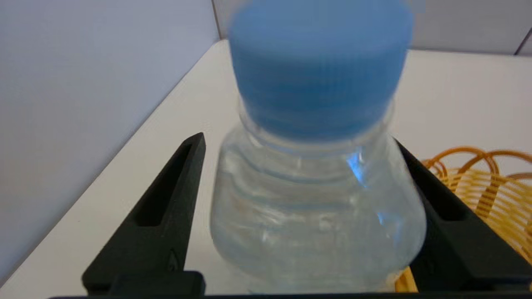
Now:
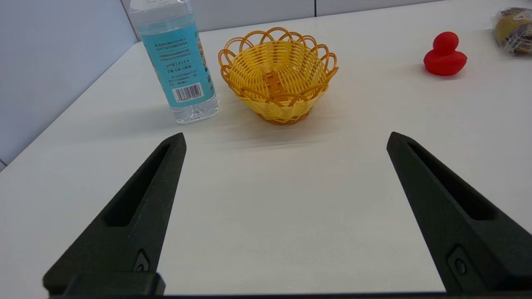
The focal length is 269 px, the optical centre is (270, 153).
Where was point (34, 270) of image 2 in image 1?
out of view
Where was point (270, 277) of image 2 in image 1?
out of view
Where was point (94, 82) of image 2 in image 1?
[147, 118]
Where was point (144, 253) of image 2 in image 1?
on the gripper
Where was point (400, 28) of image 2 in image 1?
out of view
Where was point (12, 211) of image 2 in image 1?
out of view
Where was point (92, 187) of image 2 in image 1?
out of view
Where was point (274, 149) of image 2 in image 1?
out of view
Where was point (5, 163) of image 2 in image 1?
out of view
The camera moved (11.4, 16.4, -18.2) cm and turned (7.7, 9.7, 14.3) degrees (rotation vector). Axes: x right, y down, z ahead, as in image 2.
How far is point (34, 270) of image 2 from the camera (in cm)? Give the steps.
Match in image 1: out of view, so can't triangulate
Depth: about 20.1 cm
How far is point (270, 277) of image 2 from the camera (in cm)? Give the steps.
Match in image 1: out of view, so can't triangulate
Depth: about 17.5 cm
